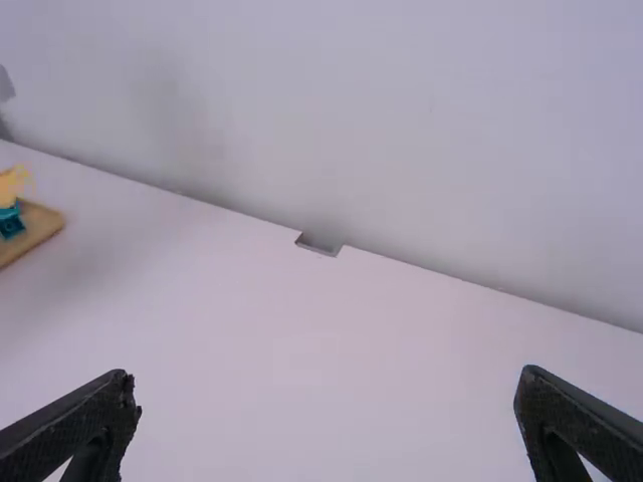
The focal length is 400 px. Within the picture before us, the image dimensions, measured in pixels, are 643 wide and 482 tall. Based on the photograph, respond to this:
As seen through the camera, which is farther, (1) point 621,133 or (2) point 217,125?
(2) point 217,125

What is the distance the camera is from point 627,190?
1.245 feet

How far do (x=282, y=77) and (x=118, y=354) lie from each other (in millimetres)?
365

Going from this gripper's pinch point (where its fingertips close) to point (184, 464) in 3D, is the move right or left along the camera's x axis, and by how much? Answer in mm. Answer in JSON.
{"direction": "left", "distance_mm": 121}

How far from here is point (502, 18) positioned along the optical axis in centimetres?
34.1

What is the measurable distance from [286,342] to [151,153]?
427 mm

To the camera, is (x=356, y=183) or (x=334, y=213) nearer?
(x=356, y=183)

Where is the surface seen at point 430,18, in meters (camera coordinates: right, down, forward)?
(0.100, -0.212, 0.364)

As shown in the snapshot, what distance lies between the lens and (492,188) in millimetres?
438

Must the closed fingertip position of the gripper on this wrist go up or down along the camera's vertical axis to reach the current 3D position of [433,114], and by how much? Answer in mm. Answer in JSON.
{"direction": "up", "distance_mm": 174}

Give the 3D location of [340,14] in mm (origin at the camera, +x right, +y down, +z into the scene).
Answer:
(18, -235, 397)

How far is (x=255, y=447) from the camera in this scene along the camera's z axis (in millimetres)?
349

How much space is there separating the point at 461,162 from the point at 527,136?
0.070m

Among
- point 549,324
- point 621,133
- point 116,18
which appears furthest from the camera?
point 116,18

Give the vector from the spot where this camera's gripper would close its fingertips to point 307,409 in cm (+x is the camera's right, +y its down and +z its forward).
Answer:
(-1.5, 12.2, 28.1)

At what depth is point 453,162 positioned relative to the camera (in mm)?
440

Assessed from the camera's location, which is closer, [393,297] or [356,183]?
[393,297]

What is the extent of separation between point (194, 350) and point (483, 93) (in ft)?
1.307

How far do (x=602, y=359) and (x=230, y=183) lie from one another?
0.534m

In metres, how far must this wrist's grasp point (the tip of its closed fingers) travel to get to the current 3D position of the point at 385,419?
0.308

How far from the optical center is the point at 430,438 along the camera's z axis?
0.355 m

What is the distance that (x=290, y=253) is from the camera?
1.782 ft

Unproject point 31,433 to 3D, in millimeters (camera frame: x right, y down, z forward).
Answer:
(-48, 31, 64)

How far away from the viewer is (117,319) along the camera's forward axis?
0.456 meters

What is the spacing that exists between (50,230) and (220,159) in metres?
0.270

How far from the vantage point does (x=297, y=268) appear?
1.709 feet

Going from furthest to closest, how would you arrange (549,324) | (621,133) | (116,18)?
(116,18) → (549,324) → (621,133)
